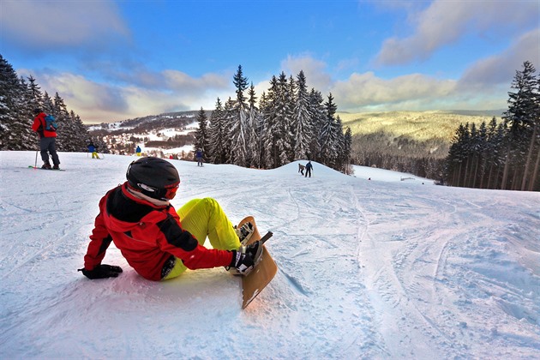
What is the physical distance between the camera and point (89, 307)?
7.20ft

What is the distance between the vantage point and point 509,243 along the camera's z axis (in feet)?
13.7

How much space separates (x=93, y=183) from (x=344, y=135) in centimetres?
5985

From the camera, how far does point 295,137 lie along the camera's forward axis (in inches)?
1508

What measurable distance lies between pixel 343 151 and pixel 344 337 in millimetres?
57680

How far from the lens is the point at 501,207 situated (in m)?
7.13

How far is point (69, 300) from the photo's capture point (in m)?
2.29

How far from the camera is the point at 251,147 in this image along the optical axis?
39688mm

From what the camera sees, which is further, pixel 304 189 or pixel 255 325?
pixel 304 189

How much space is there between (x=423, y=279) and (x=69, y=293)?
4018 mm

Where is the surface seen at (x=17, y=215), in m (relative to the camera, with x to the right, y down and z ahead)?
(-4.95, 0.70, 4.80)

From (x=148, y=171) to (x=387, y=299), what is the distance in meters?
2.82

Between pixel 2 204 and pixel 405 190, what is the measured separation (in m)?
12.3

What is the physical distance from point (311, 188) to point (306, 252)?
6.53 metres

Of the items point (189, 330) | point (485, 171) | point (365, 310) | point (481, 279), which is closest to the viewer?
point (189, 330)

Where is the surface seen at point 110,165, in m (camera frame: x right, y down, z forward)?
(-9.63, -0.90, 14.73)

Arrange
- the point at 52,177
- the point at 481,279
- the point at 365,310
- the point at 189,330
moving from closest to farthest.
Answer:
the point at 189,330
the point at 365,310
the point at 481,279
the point at 52,177

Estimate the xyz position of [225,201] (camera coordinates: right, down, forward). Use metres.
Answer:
(-1.28, 0.62, 6.94)

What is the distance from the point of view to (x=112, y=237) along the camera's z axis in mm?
2225

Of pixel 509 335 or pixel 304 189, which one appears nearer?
pixel 509 335

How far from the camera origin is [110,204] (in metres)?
2.16

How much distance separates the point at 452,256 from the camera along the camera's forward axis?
379cm
